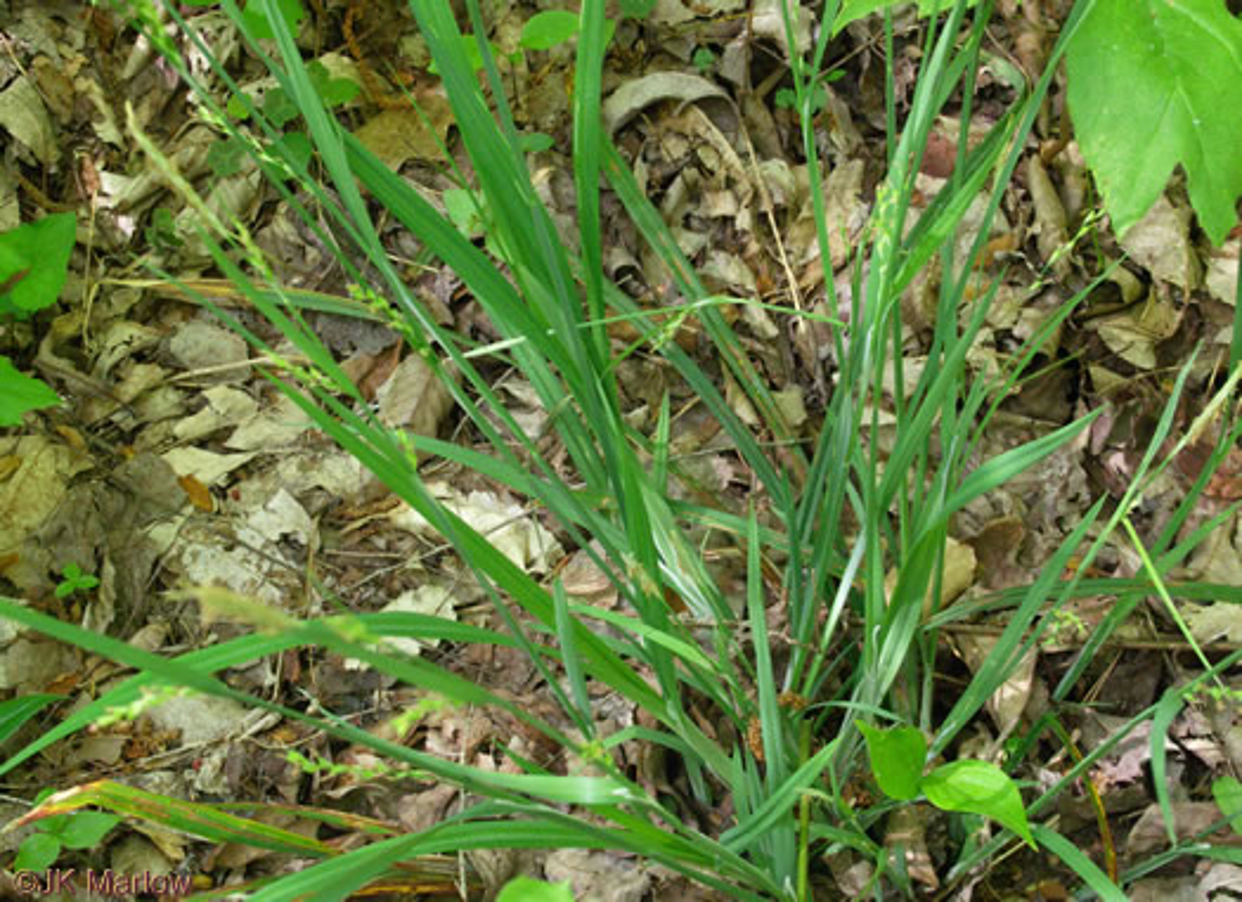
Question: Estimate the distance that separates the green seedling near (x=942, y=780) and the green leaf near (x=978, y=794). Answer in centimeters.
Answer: About 1.3 cm apart.

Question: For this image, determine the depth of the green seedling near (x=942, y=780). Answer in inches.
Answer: Its depth is about 18.9 in.

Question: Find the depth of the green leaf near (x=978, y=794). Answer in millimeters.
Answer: Looks like 470 mm.

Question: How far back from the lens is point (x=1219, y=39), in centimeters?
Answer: 51.5 cm.

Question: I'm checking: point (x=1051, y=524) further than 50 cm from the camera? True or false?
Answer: True

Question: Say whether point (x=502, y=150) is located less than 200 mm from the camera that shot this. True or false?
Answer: False

